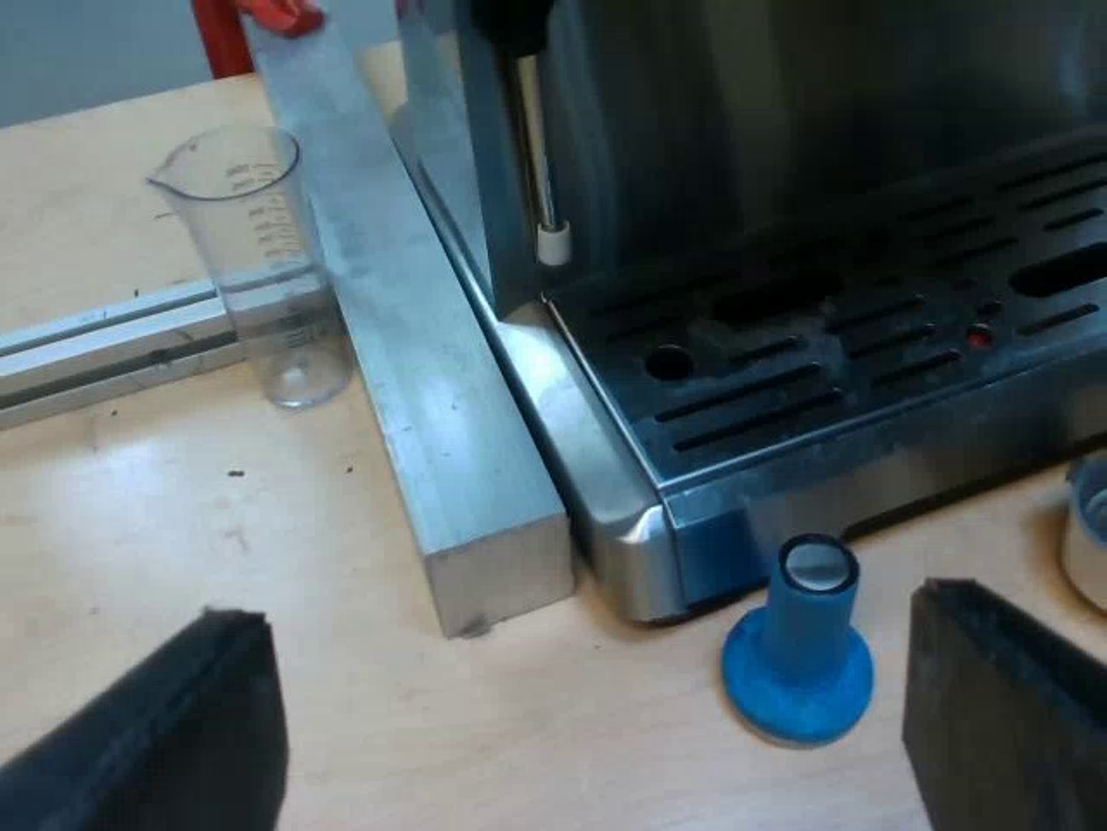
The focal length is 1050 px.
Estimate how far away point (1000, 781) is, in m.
0.098
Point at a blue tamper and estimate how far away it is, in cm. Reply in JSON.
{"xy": [799, 650], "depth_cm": 32.8}
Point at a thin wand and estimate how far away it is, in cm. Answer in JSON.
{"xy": [538, 139], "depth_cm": 37.0}
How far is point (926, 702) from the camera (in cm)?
11.4
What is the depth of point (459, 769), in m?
0.352
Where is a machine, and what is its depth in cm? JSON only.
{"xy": [831, 208], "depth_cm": 45.1}
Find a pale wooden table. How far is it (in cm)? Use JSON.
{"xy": [208, 502], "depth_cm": 43.9}
